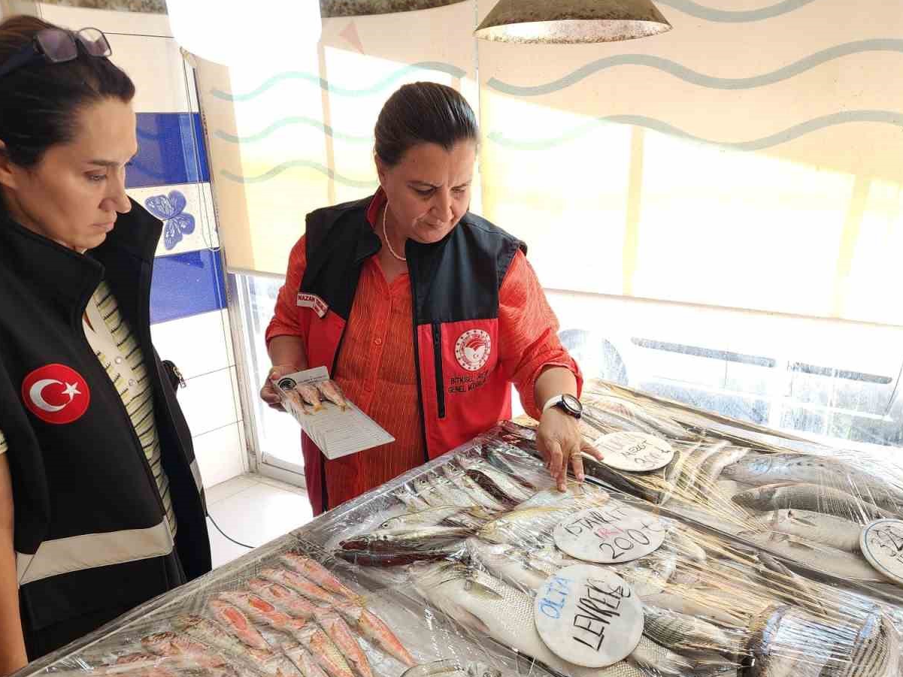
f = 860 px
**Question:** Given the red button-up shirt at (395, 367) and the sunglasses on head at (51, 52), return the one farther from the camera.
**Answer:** Looks like the red button-up shirt.

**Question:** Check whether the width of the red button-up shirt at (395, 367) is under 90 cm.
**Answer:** Yes.

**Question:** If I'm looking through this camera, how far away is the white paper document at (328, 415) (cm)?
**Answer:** Looks like 136.6 cm.

